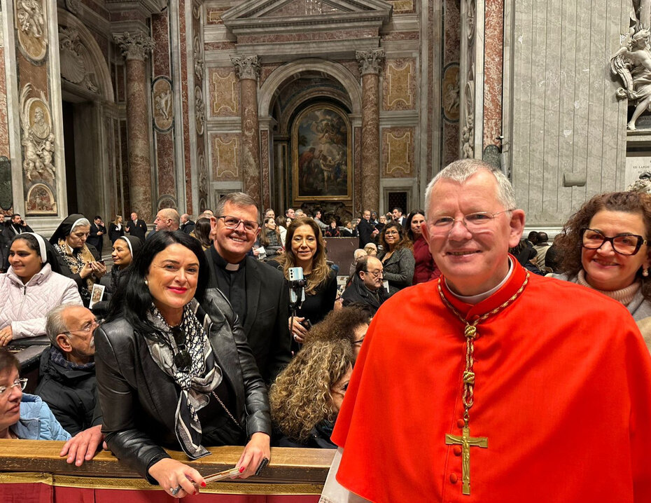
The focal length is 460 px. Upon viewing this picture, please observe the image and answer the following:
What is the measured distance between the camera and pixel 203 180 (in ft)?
55.4

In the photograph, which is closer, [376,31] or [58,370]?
[58,370]

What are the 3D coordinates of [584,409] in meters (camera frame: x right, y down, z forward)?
(0.67, 0.41, 1.19)

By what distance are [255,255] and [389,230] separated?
2.01m

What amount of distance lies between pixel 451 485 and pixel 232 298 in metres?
1.67

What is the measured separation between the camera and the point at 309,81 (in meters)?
19.8

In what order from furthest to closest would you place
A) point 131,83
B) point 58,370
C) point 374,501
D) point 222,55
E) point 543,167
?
point 222,55 > point 131,83 > point 543,167 > point 58,370 > point 374,501

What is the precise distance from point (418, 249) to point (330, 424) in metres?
3.23

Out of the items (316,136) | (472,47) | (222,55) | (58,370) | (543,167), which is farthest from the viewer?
(316,136)

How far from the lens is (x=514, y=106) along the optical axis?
7883mm

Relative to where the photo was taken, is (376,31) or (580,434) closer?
(580,434)

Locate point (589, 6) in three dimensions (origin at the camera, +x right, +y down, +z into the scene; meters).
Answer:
(4.25, -3.95, 7.37)

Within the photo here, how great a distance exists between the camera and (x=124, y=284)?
5.86 ft

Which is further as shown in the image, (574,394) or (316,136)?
(316,136)

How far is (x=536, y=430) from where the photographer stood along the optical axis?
1.22 metres

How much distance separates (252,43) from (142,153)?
5.93 meters

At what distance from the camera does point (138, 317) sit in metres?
1.73

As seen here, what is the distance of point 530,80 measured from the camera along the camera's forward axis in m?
7.75

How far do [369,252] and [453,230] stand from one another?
507 cm

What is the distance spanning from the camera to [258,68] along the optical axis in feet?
56.3

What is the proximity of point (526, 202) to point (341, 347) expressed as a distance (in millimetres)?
6706

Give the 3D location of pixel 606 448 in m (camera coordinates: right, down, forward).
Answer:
(0.72, 0.51, 1.17)

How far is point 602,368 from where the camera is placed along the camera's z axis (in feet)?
3.93
